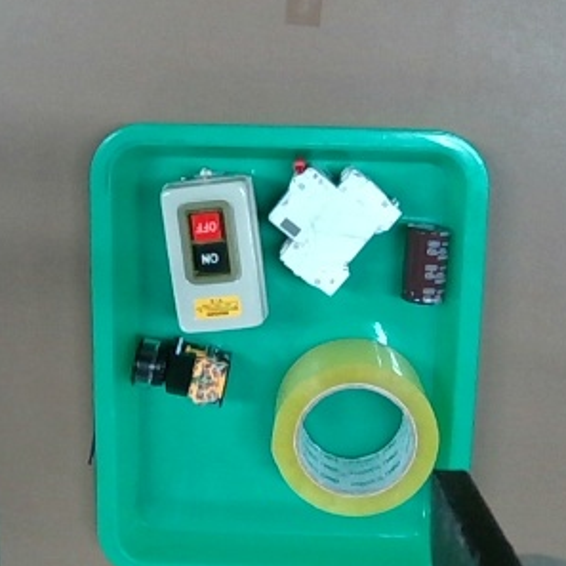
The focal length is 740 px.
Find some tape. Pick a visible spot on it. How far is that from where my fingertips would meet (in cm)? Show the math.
Where the fingertips would meet: at (217, 487), depth: about 16.4 cm
Tape: at (357, 486), depth: about 50.7 cm
Forward = object depth - fingertip depth = 50.7 - 16.4 = 34.3 cm
Right of the fingertips: about 7.5 cm
Down from the fingertips: about 12.9 cm
Distance = sqrt(forward^2 + right^2 + down^2) = sqrt(34.3^2 + 7.5^2 + 12.9^2) = 37.4 cm
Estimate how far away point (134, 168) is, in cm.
50.7
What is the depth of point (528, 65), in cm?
48.9
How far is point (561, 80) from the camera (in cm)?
49.0
